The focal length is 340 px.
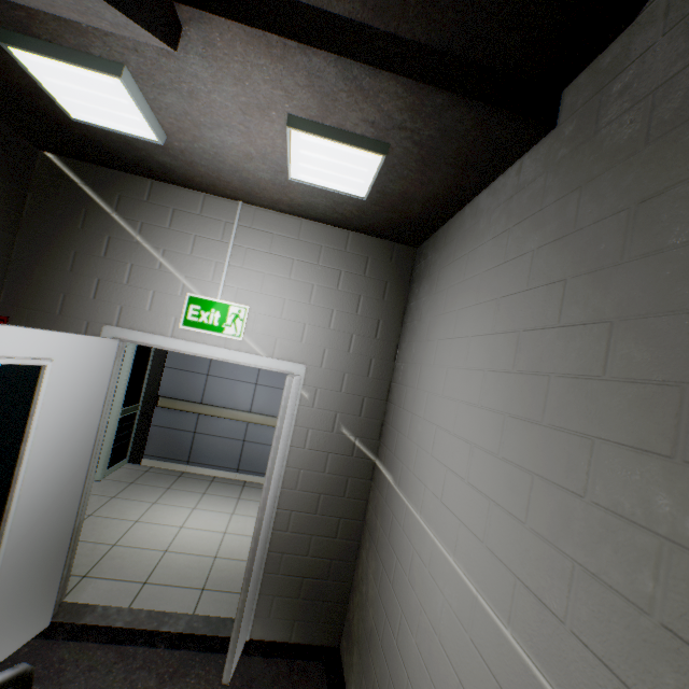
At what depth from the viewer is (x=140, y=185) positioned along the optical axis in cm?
267

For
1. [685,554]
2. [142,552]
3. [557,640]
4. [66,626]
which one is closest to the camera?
[685,554]

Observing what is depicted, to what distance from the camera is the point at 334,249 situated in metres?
2.88

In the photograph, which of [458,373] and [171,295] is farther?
[171,295]

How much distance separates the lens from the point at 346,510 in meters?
2.83

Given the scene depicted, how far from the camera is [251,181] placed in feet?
7.84

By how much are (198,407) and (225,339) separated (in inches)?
138

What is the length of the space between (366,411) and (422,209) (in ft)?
5.28

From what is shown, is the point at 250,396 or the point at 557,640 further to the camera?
the point at 250,396

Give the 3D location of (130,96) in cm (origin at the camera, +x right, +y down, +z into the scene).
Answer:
(-103, -119, 166)

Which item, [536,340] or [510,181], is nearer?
[536,340]

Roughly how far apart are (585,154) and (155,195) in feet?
9.17

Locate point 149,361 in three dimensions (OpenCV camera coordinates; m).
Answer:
(-3.19, 0.27, 5.62)

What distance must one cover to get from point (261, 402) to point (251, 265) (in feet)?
11.8

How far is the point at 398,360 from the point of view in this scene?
2.83m

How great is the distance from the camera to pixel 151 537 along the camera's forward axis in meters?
3.72

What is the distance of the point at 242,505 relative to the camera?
193 inches

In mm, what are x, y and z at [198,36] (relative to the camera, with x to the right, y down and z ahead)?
(-557, -1179, 1316)

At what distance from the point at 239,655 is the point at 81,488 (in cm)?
166

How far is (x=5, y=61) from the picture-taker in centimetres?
168

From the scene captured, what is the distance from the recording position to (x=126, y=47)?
1.44m

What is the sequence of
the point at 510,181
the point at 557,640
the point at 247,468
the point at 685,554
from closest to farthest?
the point at 685,554
the point at 557,640
the point at 510,181
the point at 247,468

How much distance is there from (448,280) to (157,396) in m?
5.22
